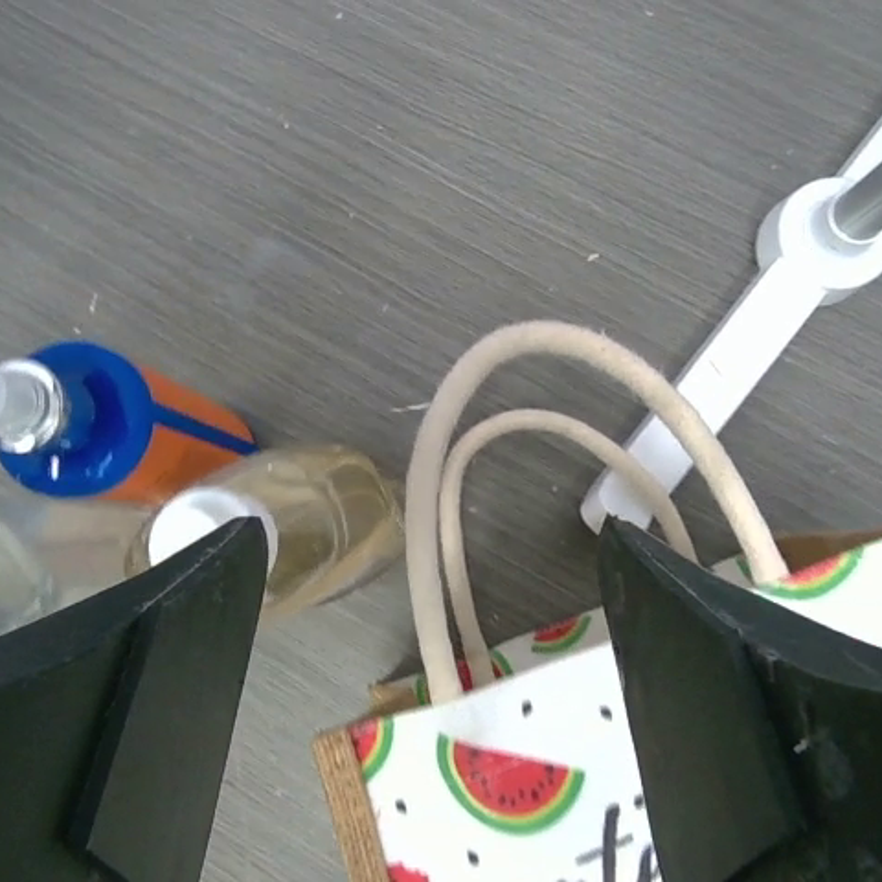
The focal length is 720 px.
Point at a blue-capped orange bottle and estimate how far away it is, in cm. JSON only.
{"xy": [85, 423], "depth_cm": 23.3}
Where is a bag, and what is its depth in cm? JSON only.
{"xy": [506, 781], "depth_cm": 22.8}
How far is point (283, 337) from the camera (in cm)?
38.4
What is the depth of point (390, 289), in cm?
38.4
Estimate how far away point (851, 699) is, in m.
0.06
